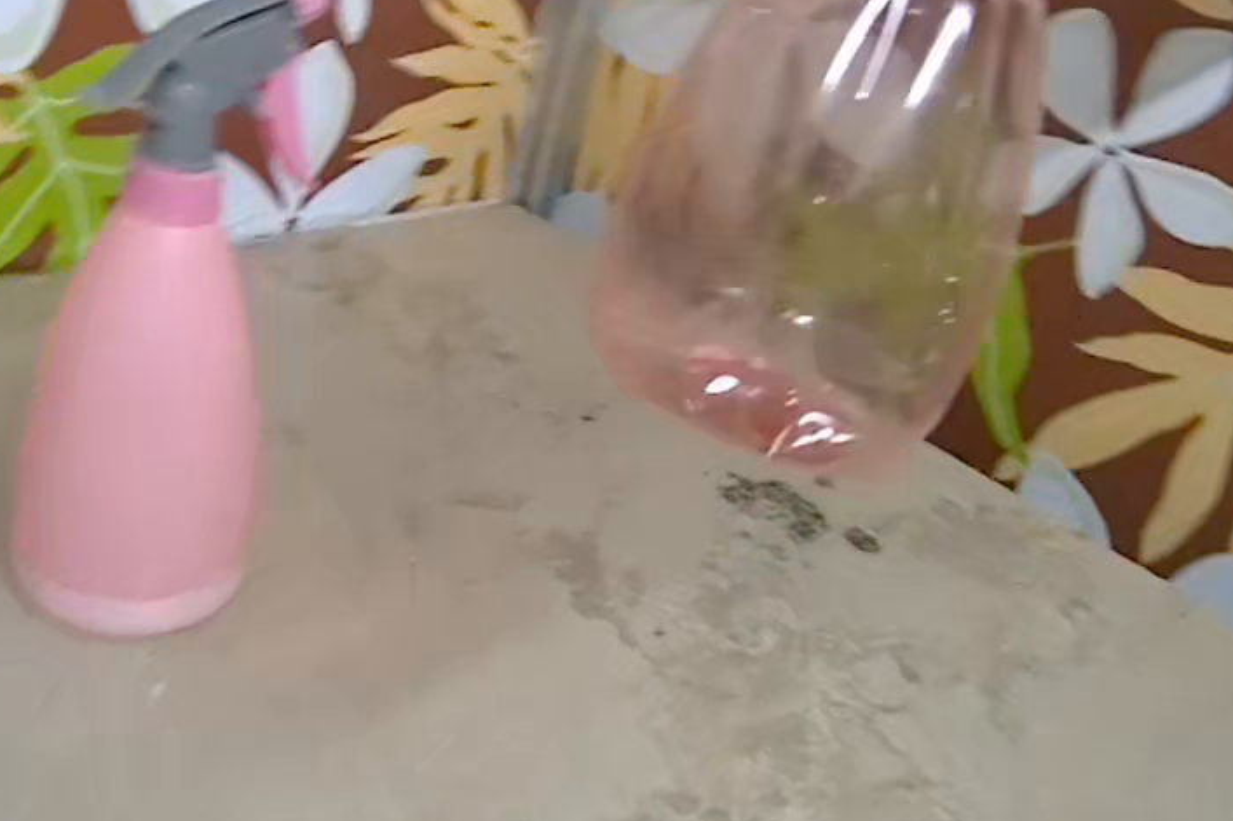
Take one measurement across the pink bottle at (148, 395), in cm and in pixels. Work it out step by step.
Physical size: about 19.6 cm
Edges: (115, 634), (202, 6)
Size in pixels = sqrt((202 - 115)^2 + (634 - 6)^2) = 634 px
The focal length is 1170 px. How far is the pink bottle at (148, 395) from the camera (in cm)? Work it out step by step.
Depth = focal length * physical size / size in pixels = 1170 * 19.6 / 634 = 36.2 cm
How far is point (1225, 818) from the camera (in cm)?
46.4
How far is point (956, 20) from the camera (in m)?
0.229
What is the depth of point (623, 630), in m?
0.475
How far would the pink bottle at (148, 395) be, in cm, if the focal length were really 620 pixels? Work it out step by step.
Depth = focal length * physical size / size in pixels = 620 * 19.6 / 634 = 19.2 cm
